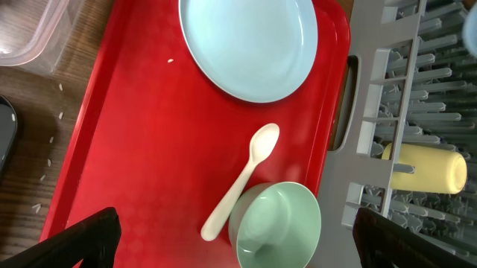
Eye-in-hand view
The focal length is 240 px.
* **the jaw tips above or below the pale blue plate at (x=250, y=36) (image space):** below
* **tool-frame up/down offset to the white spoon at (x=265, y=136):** 6.2 centimeters down
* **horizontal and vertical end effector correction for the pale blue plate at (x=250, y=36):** 1.5 centimeters to the right, then 5.0 centimeters up
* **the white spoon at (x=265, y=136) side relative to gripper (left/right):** right
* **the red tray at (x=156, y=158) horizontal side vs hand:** left
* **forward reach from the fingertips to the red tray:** 14.3 centimeters
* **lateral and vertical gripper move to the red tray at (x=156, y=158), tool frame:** 8.5 centimeters to the left, then 6.1 centimeters down
